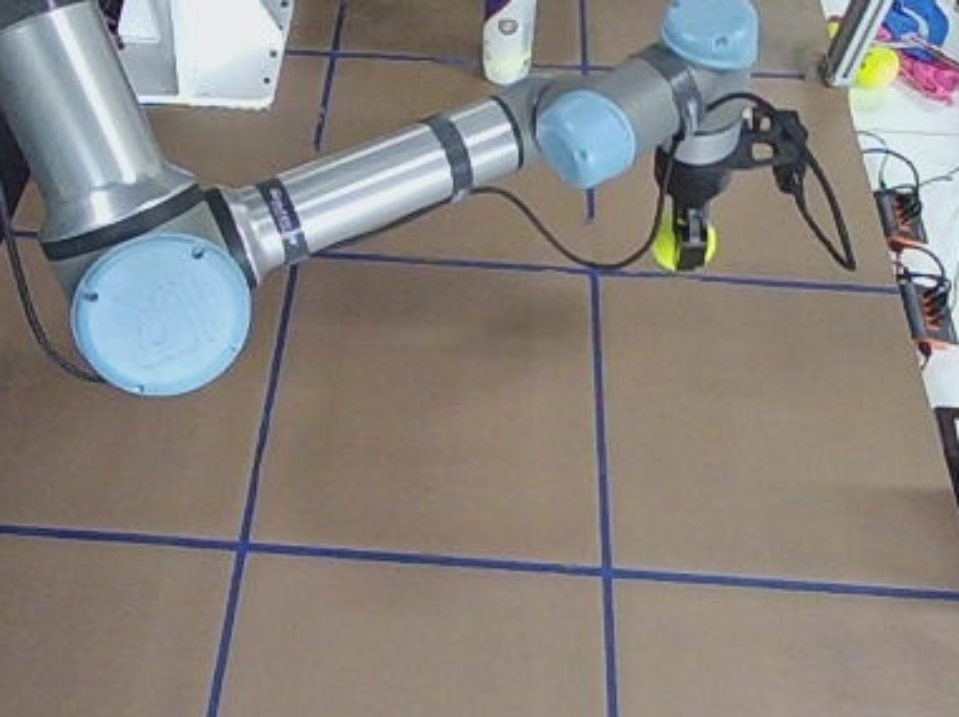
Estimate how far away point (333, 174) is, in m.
0.811
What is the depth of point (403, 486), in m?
1.061
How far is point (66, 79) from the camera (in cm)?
59.4
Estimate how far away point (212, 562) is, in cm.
101.2
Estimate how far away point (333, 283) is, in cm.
122.8
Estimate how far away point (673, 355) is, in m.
1.163
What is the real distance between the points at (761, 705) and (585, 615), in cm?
19.0
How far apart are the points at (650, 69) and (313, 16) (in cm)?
90.0
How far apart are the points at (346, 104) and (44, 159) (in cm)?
84.0
